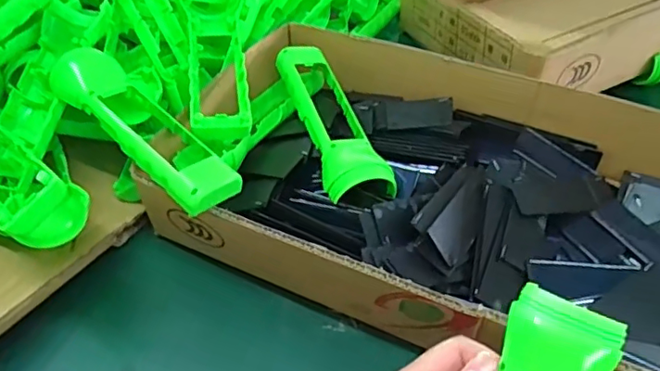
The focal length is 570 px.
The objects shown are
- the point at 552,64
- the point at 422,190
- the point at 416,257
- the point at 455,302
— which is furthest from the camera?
the point at 552,64

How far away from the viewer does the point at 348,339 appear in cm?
37.9

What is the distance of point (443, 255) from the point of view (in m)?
0.36

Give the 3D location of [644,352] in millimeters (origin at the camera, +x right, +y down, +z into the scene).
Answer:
(188, 100, 340)

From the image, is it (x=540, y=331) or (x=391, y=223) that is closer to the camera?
(x=540, y=331)

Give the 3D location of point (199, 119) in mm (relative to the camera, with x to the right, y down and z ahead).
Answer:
(-89, -45, 390)

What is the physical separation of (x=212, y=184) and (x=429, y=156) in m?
0.18

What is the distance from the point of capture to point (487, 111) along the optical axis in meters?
0.48

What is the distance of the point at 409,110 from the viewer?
1.556ft

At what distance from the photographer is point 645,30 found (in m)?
0.52

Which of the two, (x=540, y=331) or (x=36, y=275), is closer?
(x=540, y=331)

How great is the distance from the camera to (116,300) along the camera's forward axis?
0.41m

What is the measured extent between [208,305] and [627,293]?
278 millimetres

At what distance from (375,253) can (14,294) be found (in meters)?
0.24

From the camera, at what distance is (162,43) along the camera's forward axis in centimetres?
47.1

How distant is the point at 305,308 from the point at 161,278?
0.11 meters

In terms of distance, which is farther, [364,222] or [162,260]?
[162,260]

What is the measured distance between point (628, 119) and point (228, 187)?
31.2cm

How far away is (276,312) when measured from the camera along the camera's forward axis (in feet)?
1.30

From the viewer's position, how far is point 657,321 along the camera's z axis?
0.35 meters

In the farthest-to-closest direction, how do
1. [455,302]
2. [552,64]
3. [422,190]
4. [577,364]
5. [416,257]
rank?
[552,64] > [422,190] > [416,257] > [455,302] > [577,364]

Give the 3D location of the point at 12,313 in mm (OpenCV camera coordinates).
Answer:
(-203, 82, 365)

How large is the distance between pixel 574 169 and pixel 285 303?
246 millimetres
